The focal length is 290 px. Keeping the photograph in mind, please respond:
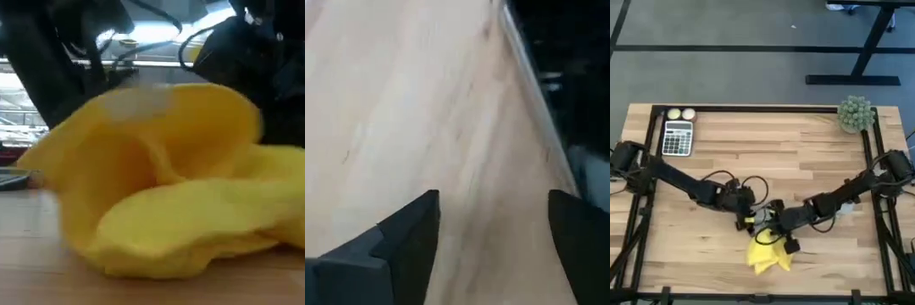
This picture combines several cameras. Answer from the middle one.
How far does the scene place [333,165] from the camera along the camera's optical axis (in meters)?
0.128

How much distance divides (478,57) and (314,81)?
0.257ft

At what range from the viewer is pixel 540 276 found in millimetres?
114

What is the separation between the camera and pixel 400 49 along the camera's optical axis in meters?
0.142

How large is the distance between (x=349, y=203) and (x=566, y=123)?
0.097m

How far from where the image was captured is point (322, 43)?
143mm

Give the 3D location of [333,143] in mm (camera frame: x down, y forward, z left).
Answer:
(-4, 130, 55)

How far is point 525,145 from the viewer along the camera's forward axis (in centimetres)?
12.8

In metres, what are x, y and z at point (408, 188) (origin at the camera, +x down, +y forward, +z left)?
(0.015, 0.125, 0.021)

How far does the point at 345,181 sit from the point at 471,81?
0.237ft

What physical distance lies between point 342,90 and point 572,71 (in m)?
0.104

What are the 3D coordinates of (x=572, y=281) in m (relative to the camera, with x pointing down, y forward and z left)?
(0.039, 0.087, -0.035)

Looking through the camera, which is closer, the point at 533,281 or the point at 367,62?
the point at 533,281

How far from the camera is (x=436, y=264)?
11.7cm

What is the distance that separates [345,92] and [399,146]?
0.123 feet

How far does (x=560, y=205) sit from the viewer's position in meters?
0.095

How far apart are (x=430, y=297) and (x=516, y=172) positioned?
62mm

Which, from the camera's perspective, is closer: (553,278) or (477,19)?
(553,278)

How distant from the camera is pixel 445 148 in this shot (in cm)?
12.9

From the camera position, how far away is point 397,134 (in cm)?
13.1
